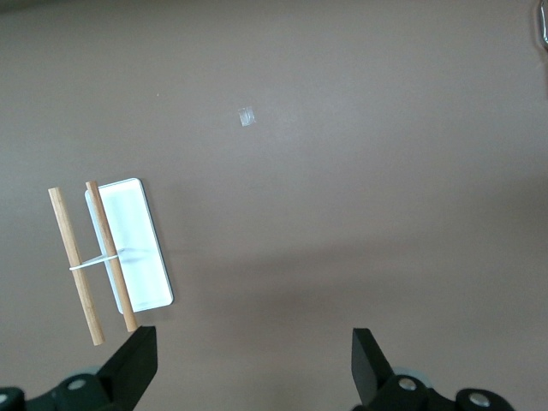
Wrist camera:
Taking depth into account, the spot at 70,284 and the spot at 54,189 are 241 mm apart.
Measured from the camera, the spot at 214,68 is 571 mm away.
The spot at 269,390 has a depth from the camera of 622 mm.
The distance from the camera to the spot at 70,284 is 627 mm.
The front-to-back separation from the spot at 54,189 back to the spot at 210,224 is 123 mm.
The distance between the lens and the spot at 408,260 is 581 mm.
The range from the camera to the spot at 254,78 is 568 mm.
